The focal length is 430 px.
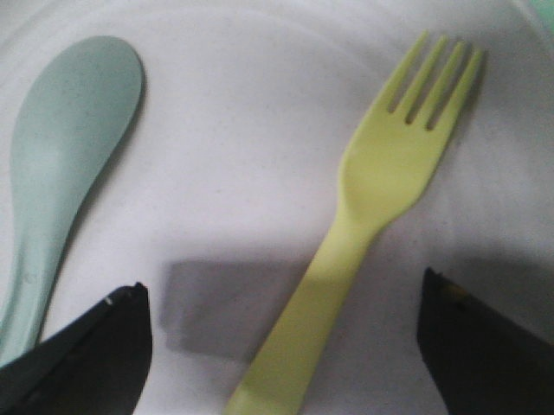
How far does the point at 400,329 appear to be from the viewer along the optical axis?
128 mm

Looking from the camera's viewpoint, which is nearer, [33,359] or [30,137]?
[33,359]

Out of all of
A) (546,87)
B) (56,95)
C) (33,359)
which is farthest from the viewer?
(56,95)

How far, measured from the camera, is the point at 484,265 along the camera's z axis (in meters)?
0.123

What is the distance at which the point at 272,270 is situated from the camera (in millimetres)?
137

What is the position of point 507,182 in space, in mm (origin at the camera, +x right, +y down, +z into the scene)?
(64, -4, 118)

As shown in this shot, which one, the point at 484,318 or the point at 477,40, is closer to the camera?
the point at 484,318

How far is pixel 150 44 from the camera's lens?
14.3cm

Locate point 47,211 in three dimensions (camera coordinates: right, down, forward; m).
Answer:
(-0.073, 0.004, 0.137)

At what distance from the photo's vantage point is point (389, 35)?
12.8 centimetres

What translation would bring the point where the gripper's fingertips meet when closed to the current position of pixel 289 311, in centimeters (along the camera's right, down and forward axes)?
(0.2, 0.2, 1.2)

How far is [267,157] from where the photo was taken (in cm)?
13.8

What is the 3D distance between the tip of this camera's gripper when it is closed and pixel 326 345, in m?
0.024

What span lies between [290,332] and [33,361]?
0.231 feet

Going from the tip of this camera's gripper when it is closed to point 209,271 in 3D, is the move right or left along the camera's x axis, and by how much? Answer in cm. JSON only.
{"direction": "left", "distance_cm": 2.4}

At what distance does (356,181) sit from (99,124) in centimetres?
8.2

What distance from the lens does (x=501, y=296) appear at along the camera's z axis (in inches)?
4.71

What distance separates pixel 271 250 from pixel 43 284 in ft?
0.251

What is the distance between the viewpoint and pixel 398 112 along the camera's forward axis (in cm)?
12.7

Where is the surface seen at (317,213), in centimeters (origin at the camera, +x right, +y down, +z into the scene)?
(1.4, 0.5, 13.5)

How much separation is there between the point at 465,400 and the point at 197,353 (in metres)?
0.083

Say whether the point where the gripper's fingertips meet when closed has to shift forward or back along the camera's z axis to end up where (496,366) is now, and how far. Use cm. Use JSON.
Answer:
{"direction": "back", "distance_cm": 4.1}

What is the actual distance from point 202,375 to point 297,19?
0.118m

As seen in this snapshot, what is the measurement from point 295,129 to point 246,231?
3.7 cm

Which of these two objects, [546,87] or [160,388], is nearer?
[546,87]

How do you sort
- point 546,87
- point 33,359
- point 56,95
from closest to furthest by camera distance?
point 33,359, point 546,87, point 56,95

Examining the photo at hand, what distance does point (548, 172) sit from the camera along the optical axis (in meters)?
0.110
